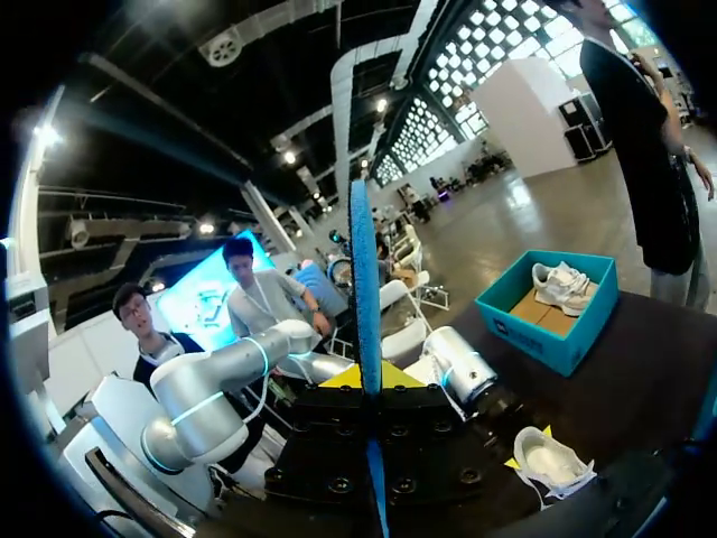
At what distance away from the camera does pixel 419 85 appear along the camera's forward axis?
18.720 ft

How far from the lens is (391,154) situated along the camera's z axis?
764.2 cm

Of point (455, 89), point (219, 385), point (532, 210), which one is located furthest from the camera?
point (455, 89)

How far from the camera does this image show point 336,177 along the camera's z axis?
7468 millimetres

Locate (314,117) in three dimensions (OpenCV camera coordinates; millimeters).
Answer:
(-1618, -4268, 5168)

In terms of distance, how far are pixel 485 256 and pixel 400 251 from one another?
1253 mm

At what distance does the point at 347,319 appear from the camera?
3518 millimetres

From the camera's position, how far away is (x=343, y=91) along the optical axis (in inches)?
177.45

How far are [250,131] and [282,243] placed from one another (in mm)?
3362

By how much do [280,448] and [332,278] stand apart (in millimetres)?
2626

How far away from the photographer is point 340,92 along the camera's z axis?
4.500 m

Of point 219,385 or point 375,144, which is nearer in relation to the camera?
point 219,385

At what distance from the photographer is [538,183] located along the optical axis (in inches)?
157.81

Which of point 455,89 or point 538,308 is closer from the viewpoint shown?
point 538,308

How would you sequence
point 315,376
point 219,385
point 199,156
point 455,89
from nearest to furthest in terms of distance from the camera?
1. point 219,385
2. point 315,376
3. point 199,156
4. point 455,89

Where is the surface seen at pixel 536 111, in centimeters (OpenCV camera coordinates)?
(359.0, -364.4, 333.2)

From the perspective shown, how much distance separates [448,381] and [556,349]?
25.7 cm

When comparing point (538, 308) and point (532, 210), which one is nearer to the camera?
point (538, 308)

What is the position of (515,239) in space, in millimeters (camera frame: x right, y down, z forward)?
(1971, -506, 2839)

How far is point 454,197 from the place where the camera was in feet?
23.032

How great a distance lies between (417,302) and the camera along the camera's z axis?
2.754 meters

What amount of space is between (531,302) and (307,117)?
6.563m

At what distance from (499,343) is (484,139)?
7.249 meters
